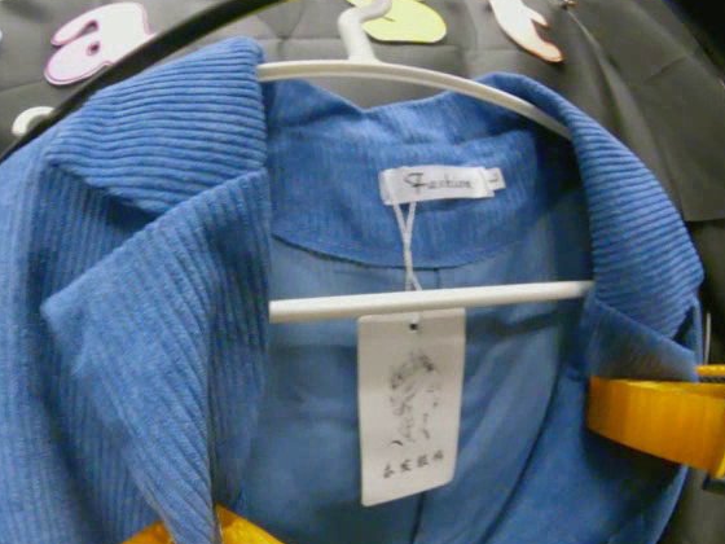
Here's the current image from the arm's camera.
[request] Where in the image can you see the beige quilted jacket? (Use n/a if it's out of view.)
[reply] n/a
[request] What's the distance from my viewpoint to the spot at pixel column 475, row 315? (Unit: cm)
[reply] 16.1 centimeters.
[request] Point to the blue corduroy jacket. (Use n/a if it's out of view.)
[reply] column 102, row 350
[request] At what distance from the camera does the spot at pixel column 86, row 79 appear? (Unit: cm)
[reply] 50.7 centimeters.
